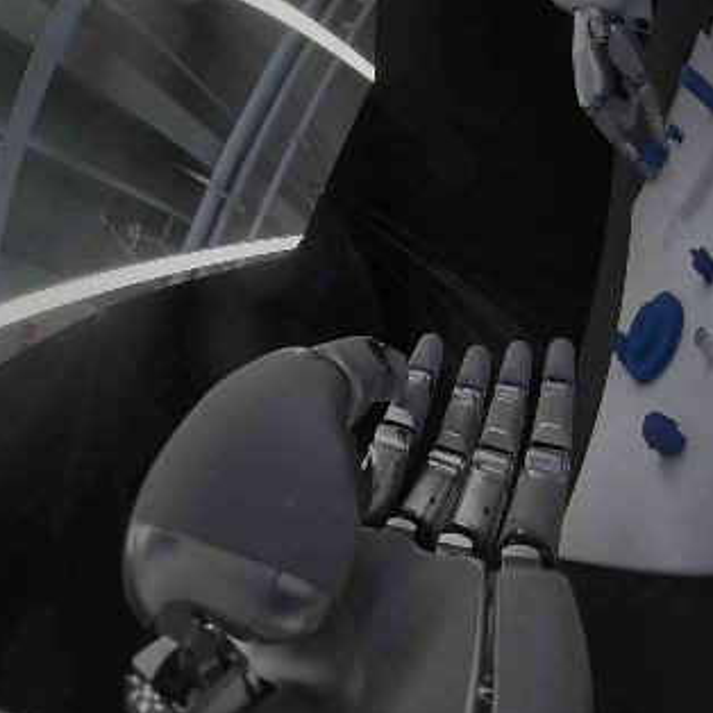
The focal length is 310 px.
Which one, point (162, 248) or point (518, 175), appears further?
point (162, 248)

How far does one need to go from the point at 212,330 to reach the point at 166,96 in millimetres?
1747

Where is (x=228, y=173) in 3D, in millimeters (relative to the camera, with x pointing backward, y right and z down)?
(-2255, -1042, -1220)

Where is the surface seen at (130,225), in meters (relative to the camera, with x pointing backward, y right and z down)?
(-1.961, -1.774, -0.835)

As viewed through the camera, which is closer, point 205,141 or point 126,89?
point 126,89

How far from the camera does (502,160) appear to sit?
1069mm

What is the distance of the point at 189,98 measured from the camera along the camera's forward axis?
6.028 feet

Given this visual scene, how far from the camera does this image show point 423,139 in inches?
50.68

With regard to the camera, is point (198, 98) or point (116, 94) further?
point (198, 98)

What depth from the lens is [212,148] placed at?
211.3 centimetres

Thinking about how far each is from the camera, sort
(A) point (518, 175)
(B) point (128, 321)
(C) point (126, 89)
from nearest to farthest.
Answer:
(B) point (128, 321) → (A) point (518, 175) → (C) point (126, 89)

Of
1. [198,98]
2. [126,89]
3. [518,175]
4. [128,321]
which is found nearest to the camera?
[128,321]

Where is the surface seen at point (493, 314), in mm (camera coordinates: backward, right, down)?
(-1127, 525, -125)

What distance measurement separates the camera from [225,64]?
1.953 meters

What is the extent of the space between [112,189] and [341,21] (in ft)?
7.809

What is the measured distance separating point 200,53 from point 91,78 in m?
0.920

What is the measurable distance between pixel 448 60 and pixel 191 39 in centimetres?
188.9

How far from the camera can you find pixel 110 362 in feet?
2.060

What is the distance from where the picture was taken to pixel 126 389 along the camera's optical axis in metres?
0.611

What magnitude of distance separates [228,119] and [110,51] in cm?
118.0

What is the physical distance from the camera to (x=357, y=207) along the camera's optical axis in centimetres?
151.1

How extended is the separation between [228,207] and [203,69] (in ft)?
3.112

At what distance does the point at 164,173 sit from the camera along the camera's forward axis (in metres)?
1.963
